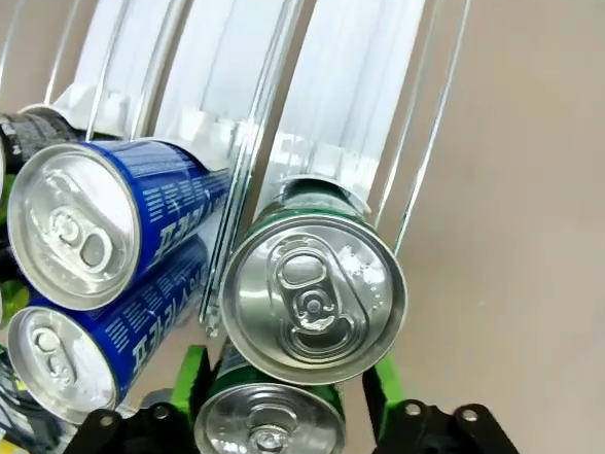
Depth of pixel (x=595, y=240) from the viewer? Spell it out. two hundred thirty-eight millimetres
Pixel (x=321, y=158) — depth? Spell it out. two hundred twenty-two millimetres
Work out which of pixel (x=475, y=264) and pixel (x=122, y=197) is closer to the camera. pixel (x=122, y=197)
how far away is pixel (x=437, y=229) from the camera in this shot
Spell it out. two hundred thirty-eight millimetres
Any idea how far pixel (x=122, y=197) is from pixel (x=321, y=158)? Spell it out. one hundred forty-three millimetres
Between pixel (x=595, y=240) and pixel (x=475, y=264), what's the distance? Spell it out. one hundred seventeen millimetres
